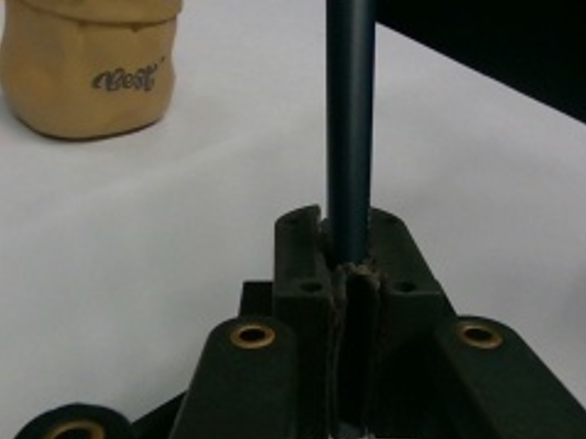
Looking through the camera, the dark shaft located at column 349, row 99 is about 7.7 centimeters away.
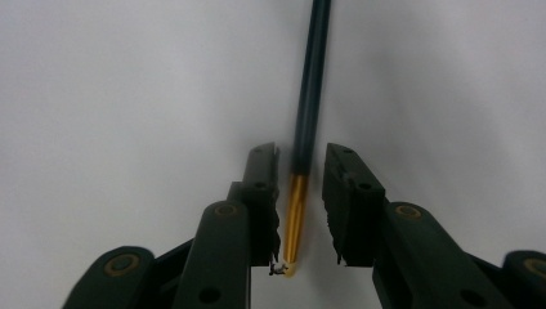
Looking through the camera, point column 155, row 111 is about 11.0 centimeters away.
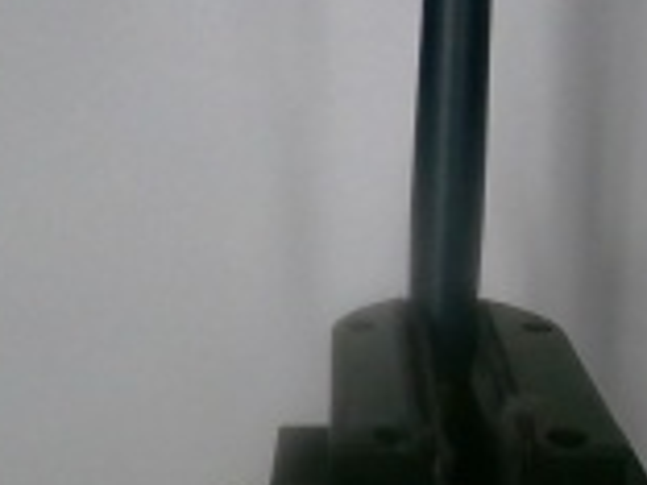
Looking through the camera, point column 615, row 400 is about 16.8 centimeters away.
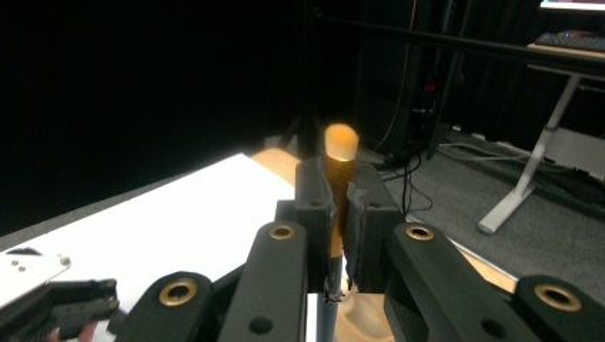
Looking through the camera, point column 473, row 235 is about 134.4 centimeters away.
